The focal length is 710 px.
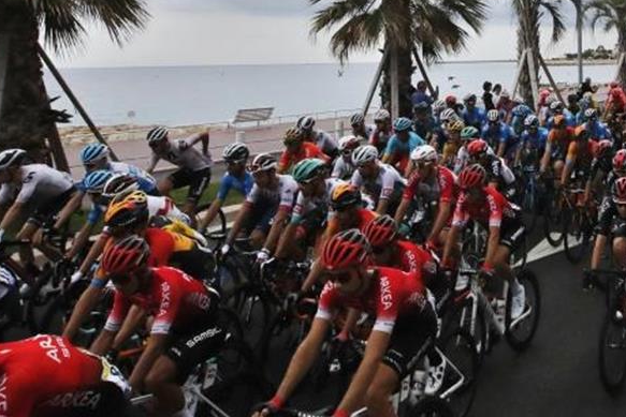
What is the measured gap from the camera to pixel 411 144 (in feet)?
32.3

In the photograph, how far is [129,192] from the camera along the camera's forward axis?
5.46m

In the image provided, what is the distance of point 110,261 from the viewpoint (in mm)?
4139

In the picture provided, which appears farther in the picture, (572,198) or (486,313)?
(572,198)

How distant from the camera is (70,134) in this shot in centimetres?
3128

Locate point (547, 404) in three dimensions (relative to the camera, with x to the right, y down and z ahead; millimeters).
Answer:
(1774, 1478, 5609)

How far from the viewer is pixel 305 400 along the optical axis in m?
5.47

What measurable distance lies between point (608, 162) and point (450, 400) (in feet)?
22.0

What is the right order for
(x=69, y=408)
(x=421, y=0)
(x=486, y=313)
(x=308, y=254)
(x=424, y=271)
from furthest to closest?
(x=421, y=0) → (x=308, y=254) → (x=486, y=313) → (x=424, y=271) → (x=69, y=408)

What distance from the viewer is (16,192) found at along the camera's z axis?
23.8ft

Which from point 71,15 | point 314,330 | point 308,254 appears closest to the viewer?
point 314,330

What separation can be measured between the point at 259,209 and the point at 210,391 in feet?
9.15

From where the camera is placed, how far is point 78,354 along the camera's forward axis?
3.33 metres

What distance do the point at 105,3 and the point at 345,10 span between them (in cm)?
780

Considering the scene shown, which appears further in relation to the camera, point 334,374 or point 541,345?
point 541,345

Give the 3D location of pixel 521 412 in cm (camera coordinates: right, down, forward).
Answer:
(155, 150, 550)

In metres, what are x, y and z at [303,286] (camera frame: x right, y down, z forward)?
(-0.08, 0.60, 5.55)

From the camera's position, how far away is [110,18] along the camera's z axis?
936 cm

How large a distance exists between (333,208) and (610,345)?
2.50 meters

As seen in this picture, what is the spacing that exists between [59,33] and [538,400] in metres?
8.42

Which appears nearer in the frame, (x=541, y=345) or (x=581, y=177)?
(x=541, y=345)

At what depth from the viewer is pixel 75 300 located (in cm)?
620

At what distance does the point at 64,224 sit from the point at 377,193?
3.35m
